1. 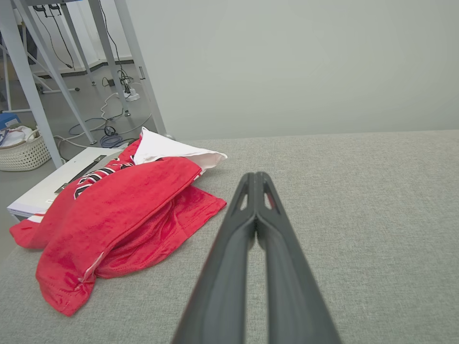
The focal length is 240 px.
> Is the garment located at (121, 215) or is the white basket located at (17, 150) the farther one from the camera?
The white basket.
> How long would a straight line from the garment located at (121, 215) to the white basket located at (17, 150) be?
1217 millimeters.
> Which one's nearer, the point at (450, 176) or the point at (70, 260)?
The point at (70, 260).
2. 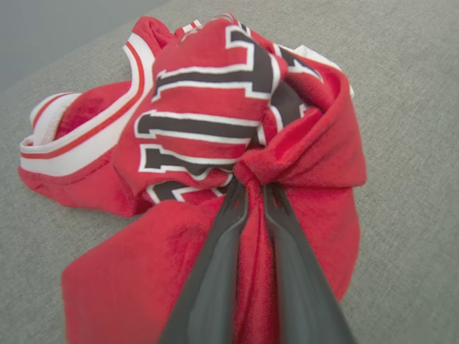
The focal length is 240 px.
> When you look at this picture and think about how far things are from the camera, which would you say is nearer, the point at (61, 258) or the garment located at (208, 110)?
The garment located at (208, 110).
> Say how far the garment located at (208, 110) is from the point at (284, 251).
58 millimeters.
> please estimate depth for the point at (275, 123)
92 millimeters.
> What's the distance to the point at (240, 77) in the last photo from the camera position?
86 millimeters.
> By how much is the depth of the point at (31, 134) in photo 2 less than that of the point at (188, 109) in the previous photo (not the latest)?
513 millimeters.
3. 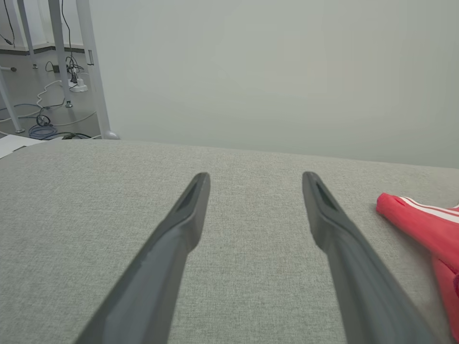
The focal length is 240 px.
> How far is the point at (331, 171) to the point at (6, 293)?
404 millimeters.
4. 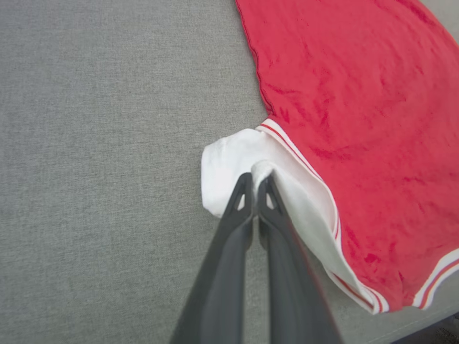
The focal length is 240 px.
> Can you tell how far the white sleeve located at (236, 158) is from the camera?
180 millimeters.
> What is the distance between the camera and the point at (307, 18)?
260 millimeters.
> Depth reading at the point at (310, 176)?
189 millimeters.
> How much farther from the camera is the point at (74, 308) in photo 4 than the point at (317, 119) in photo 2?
57 millimeters.
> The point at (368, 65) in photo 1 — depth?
545 millimeters.
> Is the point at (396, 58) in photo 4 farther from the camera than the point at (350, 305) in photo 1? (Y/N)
Y.
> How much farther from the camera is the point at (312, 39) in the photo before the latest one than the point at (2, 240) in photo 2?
367 millimeters.
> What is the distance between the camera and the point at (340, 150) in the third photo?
673 millimeters.
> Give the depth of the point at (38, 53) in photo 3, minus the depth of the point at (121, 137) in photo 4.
2146 millimeters.
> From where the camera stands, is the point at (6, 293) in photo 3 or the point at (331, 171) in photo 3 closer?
The point at (6, 293) in photo 3.
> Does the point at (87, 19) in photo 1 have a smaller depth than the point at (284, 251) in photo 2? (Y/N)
N.
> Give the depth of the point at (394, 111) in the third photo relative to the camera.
597 millimeters.
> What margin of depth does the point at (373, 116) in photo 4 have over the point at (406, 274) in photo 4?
40 millimeters.
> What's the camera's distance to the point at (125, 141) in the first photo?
1300 millimeters.
